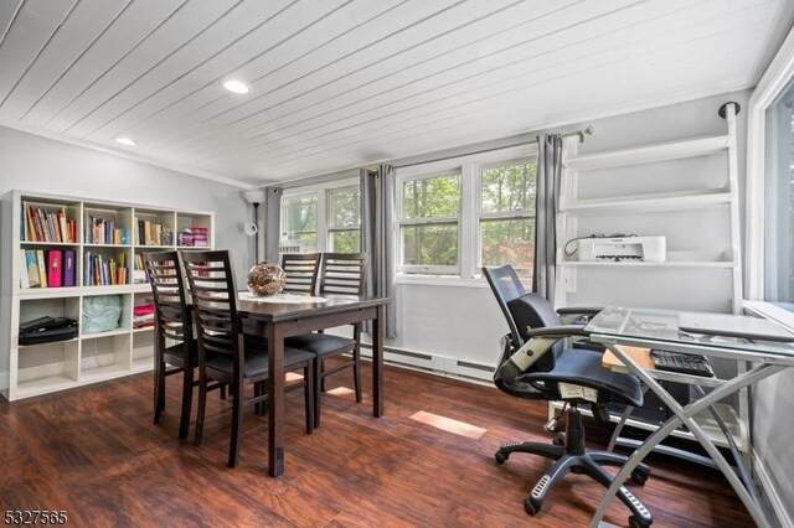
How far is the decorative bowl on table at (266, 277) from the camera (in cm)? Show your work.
Edges: (247, 279), (286, 279)
True size ≈ 25.7 cm
Size in pixels = 286 - 247 = 39 px
Focal length ≈ 360 px
Distance from the camera = focal length · true size / size in pixels = 360 · 25.7 / 39 = 237.2 cm
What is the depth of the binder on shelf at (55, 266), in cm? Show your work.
Edges: (54, 249), (54, 287)
True size ≈ 29.5 cm
Size in pixels = 287 - 249 = 38 px
Distance from the camera = focal length · true size / size in pixels = 360 · 29.5 / 38 = 279.5 cm
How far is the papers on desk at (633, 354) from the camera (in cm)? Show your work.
Edges: (602, 361), (653, 361)
True size ≈ 19.0 cm
Size in pixels = 653 - 602 = 51 px
Distance from the camera = focal length · true size / size in pixels = 360 · 19.0 / 51 = 134.1 cm
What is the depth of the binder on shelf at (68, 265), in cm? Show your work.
Edges: (69, 249), (68, 286)
True size ≈ 29.1 cm
Size in pixels = √((69 - 68)² + (286 - 249)²) = 37 px
Distance from the camera = focal length · true size / size in pixels = 360 · 29.1 / 37 = 283.1 cm
